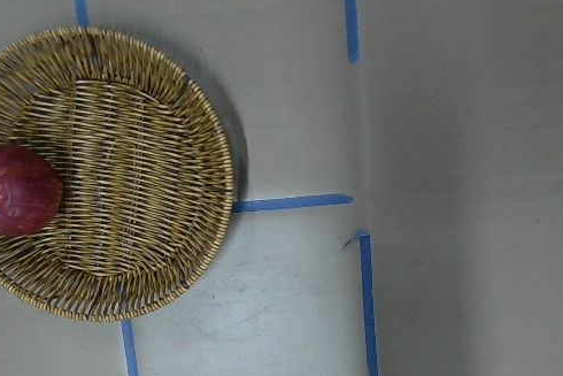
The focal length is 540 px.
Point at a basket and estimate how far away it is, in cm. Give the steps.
Position in the image: (116, 159)
Endpoints: (61, 27), (119, 319)
Span in pixels = √((119 − 61)² + (319 − 27)²) = 298 px
Real span ≈ 25.4 cm
Depth = focal length × real span ÷ span in pixels = 540 × 25.4 ÷ 298 = 46.0 cm
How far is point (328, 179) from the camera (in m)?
0.499
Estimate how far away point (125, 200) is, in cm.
49.9
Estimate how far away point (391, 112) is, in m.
0.485
